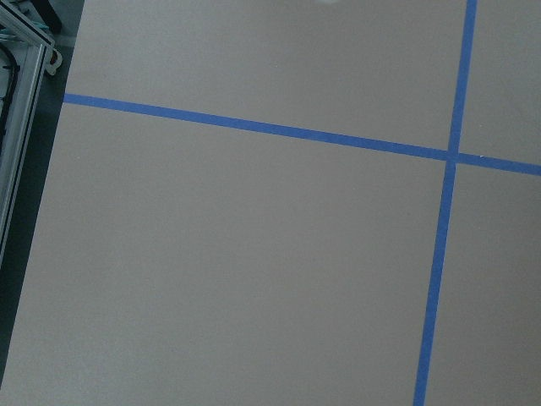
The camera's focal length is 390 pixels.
Operator: How far is the spot at pixel (462, 274) from where the picture was taken?
Robot: The camera is 37.3 centimeters from the spot at pixel (462, 274).
Operator: Estimate how far from the lens the spot at pixel (428, 335) is.
Robot: Depth: 37.1 centimeters.
Operator: Less than 23 centimeters between the lens and the spot at pixel (514, 101)?
Robot: Nope
Operator: What's the 3D distance the spot at pixel (151, 115) to the spot at pixel (106, 343)?
Robot: Roughly 23.6 centimeters.
Operator: For this image, determine the depth of the spot at pixel (394, 172).
Robot: The spot at pixel (394, 172) sits about 38.7 centimeters away.
